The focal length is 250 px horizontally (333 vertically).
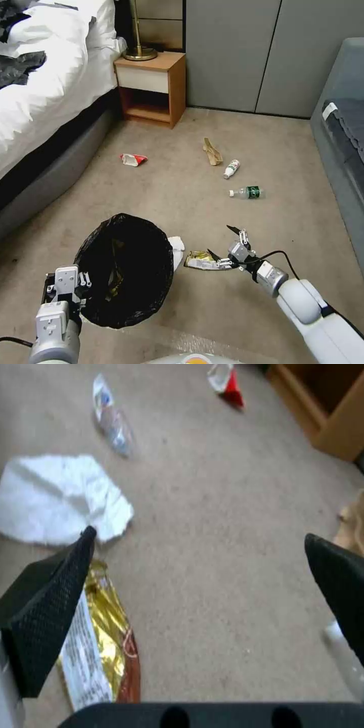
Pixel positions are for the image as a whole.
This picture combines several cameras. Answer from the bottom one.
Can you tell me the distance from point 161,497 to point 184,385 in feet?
1.014

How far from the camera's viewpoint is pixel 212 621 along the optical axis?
268 millimetres

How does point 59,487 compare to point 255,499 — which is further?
point 255,499

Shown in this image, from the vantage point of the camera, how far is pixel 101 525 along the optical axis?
268mm

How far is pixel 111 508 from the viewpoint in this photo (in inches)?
10.97

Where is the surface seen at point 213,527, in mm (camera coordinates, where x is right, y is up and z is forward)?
(43, 19, 344)

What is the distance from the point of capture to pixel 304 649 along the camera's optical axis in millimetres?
307

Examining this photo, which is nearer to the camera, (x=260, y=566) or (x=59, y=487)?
(x=59, y=487)

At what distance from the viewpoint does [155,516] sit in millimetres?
307

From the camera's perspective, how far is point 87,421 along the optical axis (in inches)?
13.53

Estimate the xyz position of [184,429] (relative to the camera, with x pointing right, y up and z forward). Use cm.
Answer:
(0.4, 15.8, 44.4)

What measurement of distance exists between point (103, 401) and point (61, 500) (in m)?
0.165

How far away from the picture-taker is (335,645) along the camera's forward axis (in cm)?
33.9

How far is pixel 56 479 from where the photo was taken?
0.261 meters

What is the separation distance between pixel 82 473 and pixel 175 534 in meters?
0.120

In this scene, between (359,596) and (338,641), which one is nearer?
(359,596)

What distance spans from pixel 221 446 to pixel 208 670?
1.088 feet
